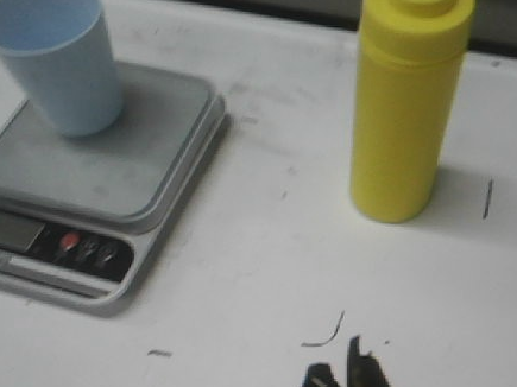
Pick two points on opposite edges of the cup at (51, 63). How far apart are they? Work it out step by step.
Physical span ≈ 6.9 cm
Endpoints: (20, 86), (106, 24)
Apparent span = √((106 − 20)² + (86 − 24)²) = 106 px
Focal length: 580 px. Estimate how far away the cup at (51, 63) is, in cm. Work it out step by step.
Distance = focal length × physical span / apparent span = 580 × 6.9 / 106 = 37.8 cm
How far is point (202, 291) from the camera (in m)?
0.405
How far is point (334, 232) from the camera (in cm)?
43.6
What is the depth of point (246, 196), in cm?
45.3
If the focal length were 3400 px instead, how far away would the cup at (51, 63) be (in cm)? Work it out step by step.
Distance = focal length × physical span / apparent span = 3400 × 6.9 / 106 = 221.3 cm
